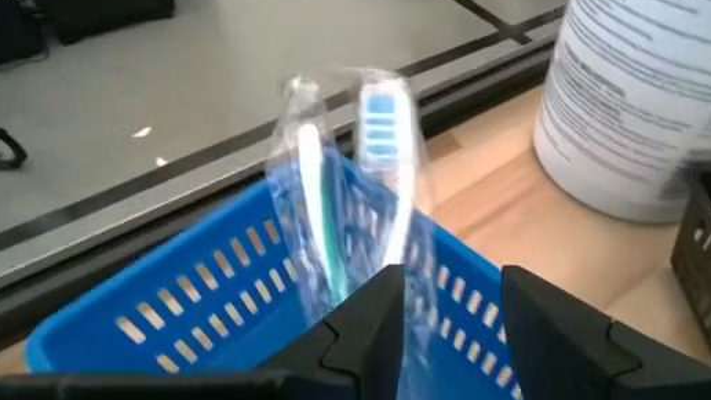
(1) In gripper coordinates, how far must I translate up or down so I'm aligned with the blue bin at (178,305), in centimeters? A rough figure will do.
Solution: down 3 centimeters
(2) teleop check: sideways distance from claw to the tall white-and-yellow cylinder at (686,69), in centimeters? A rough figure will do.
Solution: right 9 centimeters
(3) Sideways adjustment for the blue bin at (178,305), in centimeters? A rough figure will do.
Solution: left 10 centimeters
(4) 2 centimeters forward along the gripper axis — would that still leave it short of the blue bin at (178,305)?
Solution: yep
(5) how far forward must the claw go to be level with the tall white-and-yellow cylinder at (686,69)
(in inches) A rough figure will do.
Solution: 3 inches
